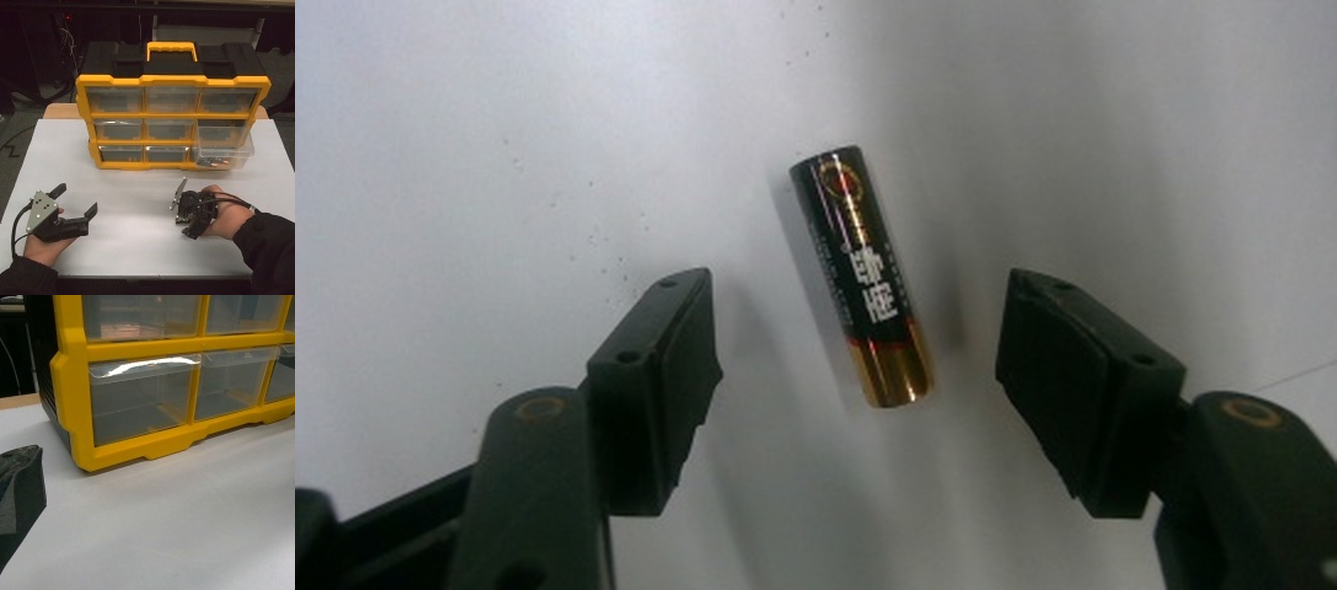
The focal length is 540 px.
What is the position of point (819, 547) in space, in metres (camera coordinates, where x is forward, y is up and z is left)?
(0.119, -0.056, -0.001)

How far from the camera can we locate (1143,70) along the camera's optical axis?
11.1 centimetres

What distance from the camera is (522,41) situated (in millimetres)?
99

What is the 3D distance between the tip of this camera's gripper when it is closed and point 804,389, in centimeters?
1.7

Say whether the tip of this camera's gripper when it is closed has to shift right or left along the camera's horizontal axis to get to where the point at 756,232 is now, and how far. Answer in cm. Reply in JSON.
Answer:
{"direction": "left", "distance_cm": 2.1}

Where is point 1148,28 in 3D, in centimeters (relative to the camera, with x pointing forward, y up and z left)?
(11.0, 5.5, -6.9)

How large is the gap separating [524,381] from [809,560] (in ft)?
0.236

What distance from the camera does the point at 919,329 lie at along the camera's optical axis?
0.113m

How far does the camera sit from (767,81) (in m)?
0.104

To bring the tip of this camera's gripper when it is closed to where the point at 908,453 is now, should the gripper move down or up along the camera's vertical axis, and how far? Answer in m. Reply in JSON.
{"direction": "down", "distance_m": 0.028}

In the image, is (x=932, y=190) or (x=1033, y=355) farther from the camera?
(x=932, y=190)

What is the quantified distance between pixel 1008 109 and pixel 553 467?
10.3 cm

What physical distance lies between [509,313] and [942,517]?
0.335ft

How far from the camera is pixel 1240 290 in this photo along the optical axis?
0.393ft

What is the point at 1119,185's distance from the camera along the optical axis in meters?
0.114

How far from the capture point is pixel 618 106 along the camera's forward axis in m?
0.102

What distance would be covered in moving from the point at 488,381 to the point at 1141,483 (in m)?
0.115

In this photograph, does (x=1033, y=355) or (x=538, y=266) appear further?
(x=538, y=266)

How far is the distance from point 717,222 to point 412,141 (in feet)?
0.193

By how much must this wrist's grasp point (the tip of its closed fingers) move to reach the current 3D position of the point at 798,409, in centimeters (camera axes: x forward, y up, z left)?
(0.2, -1.8, 1.3)

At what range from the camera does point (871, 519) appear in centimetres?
11.9

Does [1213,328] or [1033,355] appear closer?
[1033,355]

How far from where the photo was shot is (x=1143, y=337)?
0.070m

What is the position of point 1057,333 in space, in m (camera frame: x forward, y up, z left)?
(0.076, -0.005, -0.035)

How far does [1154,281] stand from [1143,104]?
38 millimetres
